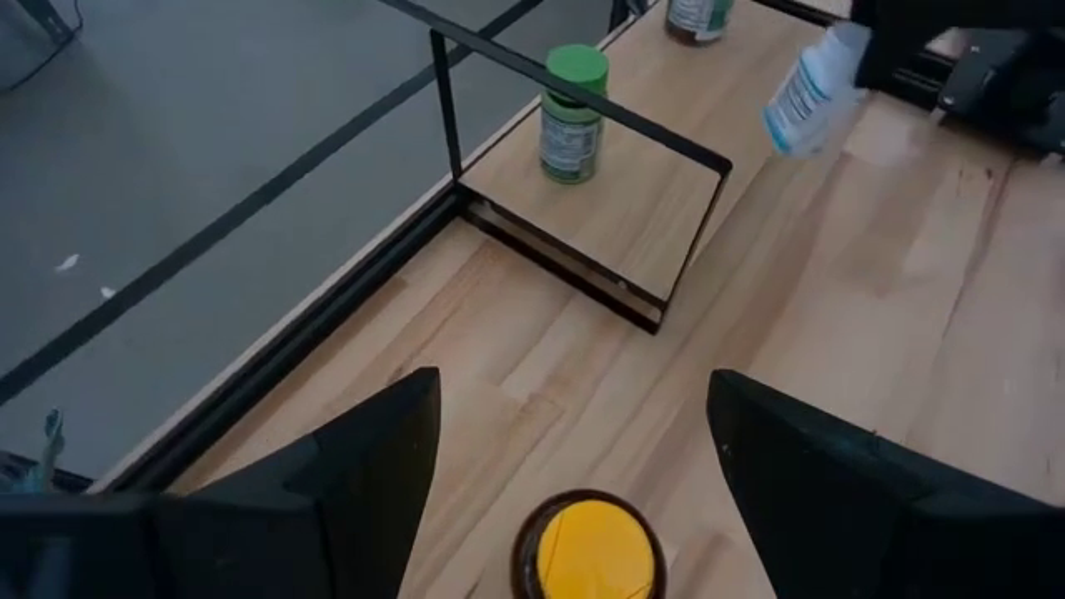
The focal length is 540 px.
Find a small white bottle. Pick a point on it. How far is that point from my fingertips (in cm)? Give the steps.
Where the fingertips would meet: pixel (585, 399), depth ≈ 11.0 cm
Small white bottle: pixel (816, 100), depth ≈ 36.7 cm
Forward = object depth - fingertip depth = 36.7 - 11.0 = 25.7 cm
Right of the fingertips ≈ 18.3 cm
Down from the fingertips ≈ -16.0 cm
Straight-line distance = √(forward² + right² + down²) = √(25.7² + 18.3² + (-16.0)²) = 35.4 cm
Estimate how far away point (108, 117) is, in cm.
194.3
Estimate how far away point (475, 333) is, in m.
0.42
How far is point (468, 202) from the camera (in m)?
0.47
